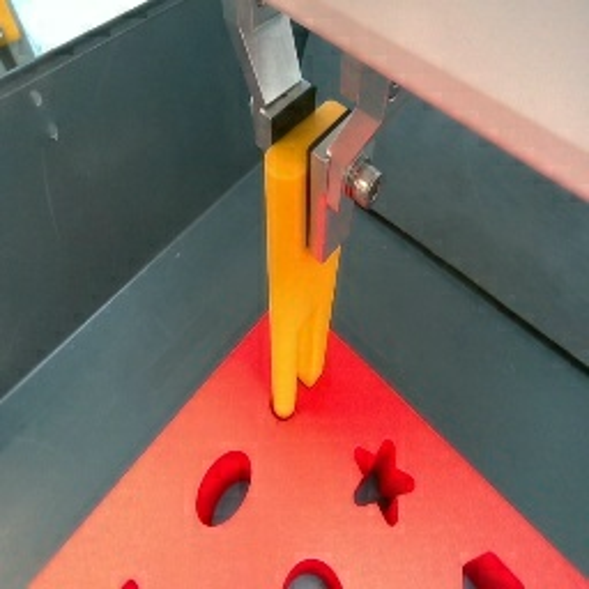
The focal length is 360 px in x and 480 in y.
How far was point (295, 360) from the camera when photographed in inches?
7.79

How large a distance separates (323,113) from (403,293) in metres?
0.235

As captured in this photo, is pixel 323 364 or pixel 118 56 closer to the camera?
pixel 323 364

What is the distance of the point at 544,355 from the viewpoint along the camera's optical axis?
309 millimetres

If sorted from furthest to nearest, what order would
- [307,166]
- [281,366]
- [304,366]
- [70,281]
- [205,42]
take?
[205,42], [70,281], [304,366], [281,366], [307,166]

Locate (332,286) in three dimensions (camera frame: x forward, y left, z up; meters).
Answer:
(0.185, -0.023, 0.003)

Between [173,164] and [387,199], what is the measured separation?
0.715 ft

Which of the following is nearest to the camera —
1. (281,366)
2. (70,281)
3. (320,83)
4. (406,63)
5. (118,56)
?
(406,63)

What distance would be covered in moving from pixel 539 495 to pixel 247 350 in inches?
8.81

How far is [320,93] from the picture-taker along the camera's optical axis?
398mm

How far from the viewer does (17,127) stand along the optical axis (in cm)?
25.3

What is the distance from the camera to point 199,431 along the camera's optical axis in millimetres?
228

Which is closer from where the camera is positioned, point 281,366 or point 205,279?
point 281,366

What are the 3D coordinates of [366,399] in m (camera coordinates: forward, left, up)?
(0.239, -0.053, -0.052)

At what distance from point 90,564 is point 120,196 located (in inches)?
8.69

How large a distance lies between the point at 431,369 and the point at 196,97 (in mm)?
286

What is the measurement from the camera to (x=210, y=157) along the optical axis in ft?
1.234

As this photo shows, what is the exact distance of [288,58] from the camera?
0.121 metres

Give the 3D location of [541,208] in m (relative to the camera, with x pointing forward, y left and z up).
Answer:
(0.304, -0.217, 0.055)

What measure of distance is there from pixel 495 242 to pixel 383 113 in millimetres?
278

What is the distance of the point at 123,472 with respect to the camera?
10.36 inches

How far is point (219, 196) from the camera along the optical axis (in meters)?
0.399

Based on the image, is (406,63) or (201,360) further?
(201,360)
